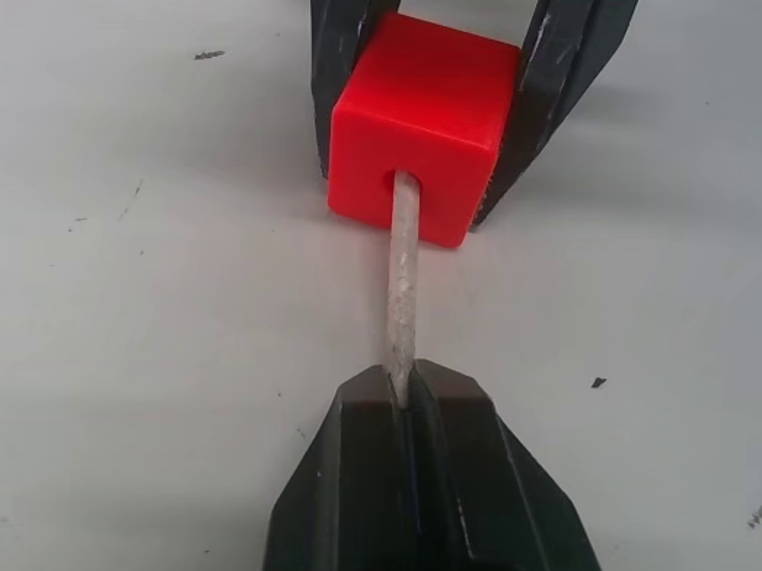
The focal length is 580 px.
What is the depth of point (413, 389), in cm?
9.0
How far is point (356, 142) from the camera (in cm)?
10.1
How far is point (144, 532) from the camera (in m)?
0.090
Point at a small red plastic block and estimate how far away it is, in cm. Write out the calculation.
Pixel: (423, 107)
Opposite edges: (337, 103), (497, 152)
Apparent size = √((497 - 337)² + (152 - 103)²) = 167 px
True size ≈ 2.8 cm
Distance from the camera = focal length · true size / apparent size = 580 · 2.8 / 167 = 9.7 cm
